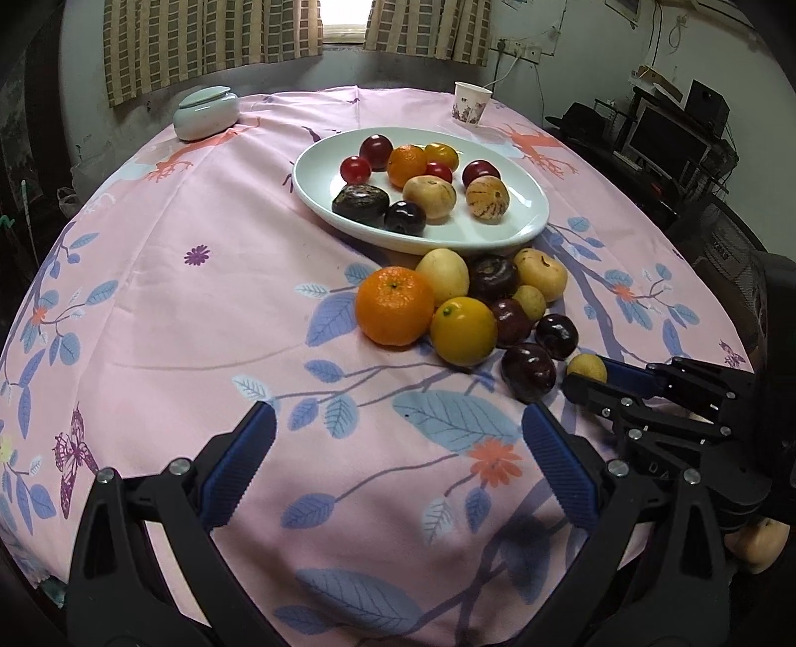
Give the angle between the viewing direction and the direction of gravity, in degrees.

37

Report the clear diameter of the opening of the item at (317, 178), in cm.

24.0

